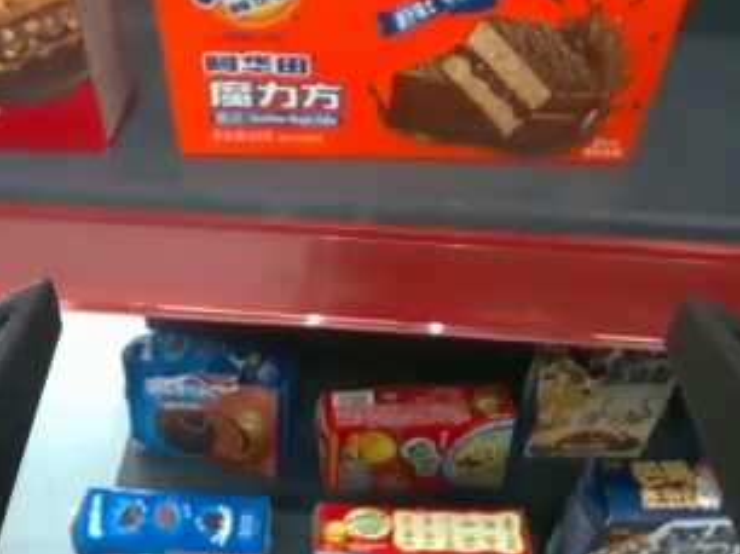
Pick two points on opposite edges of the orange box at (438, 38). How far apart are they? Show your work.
Physical size ≈ 17.1 cm
Endpoints: (163, 38), (671, 38)
Size in the image = 671 − 163 = 508 px
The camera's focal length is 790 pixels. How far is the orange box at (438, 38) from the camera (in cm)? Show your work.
Depth = focal length × physical size ÷ size in the image = 790 × 17.1 ÷ 508 = 26.6 cm
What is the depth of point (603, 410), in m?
0.66
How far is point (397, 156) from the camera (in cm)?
30.4
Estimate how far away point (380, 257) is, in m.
0.29
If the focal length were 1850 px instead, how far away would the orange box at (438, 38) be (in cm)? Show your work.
Depth = focal length × physical size ÷ size in the image = 1850 × 17.1 ÷ 508 = 62.3 cm
